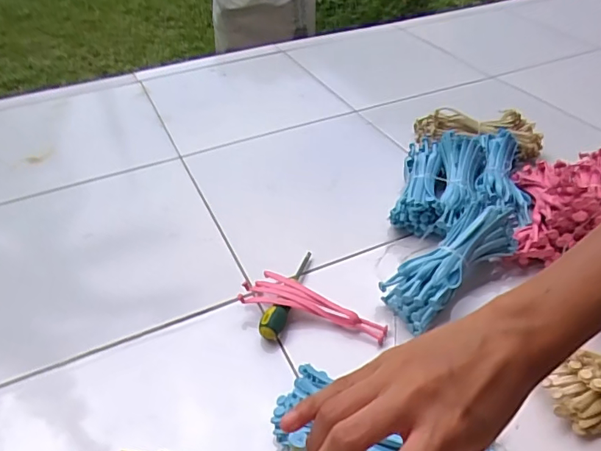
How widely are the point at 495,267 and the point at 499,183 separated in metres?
0.144

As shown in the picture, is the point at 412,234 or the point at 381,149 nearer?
the point at 412,234

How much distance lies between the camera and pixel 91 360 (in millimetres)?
593

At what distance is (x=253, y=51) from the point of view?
124.0 centimetres

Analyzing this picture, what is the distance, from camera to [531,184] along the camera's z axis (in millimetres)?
757

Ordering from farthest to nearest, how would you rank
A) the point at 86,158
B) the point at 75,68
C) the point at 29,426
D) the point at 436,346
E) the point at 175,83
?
1. the point at 75,68
2. the point at 86,158
3. the point at 175,83
4. the point at 29,426
5. the point at 436,346

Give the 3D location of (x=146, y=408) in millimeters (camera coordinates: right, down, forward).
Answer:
(-198, 235, 622)

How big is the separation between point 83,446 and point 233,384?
194mm

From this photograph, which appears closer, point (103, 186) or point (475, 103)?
point (475, 103)

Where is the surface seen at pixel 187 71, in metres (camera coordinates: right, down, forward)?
(-0.271, -0.371, 1.163)

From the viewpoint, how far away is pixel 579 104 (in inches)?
50.90

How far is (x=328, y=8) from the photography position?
2.058m

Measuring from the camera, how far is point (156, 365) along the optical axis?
2.065ft

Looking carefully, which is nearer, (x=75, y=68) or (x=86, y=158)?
(x=86, y=158)

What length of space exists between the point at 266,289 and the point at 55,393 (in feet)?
0.910

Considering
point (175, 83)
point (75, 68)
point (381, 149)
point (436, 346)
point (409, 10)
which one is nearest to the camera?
point (436, 346)

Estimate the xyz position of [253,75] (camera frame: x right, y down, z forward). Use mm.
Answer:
(-114, -367, 1184)

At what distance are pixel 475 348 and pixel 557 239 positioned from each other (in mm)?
460

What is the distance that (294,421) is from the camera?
0.798 ft

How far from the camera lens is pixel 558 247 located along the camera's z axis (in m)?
0.637

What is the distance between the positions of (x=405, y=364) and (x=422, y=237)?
1.606 feet

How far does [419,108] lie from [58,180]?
1220mm

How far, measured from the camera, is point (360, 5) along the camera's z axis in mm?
2158
